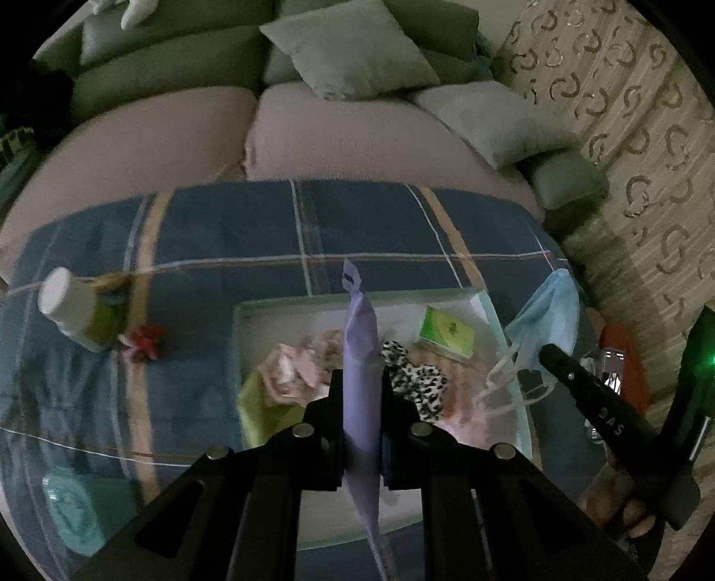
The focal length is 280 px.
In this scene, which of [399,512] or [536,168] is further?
[536,168]

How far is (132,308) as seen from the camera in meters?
0.230

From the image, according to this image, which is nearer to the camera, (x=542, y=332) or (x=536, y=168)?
(x=542, y=332)

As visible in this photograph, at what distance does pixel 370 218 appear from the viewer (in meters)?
0.364

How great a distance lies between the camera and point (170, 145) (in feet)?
1.202

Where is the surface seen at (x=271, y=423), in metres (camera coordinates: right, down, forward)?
(-0.072, 0.098, 0.211)

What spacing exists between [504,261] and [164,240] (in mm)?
488

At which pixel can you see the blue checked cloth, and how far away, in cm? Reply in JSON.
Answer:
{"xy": [201, 241], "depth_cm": 28.2}

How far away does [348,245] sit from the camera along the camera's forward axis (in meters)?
0.330

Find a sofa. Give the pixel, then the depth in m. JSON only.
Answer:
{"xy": [339, 133], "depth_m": 0.466}

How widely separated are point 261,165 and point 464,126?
49.3cm

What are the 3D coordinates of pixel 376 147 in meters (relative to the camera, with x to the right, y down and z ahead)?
(0.039, -0.312, 0.468)

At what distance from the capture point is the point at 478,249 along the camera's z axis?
0.388 m

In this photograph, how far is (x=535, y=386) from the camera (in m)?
0.306

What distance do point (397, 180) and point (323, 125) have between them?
8.14 inches

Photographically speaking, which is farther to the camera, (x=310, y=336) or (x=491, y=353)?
(x=491, y=353)

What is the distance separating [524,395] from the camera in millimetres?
296

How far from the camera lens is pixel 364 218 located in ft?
1.185

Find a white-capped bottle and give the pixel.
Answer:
[77,308]

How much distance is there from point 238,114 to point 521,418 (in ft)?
2.605

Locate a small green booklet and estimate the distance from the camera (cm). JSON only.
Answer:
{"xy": [447, 333], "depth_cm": 27.0}
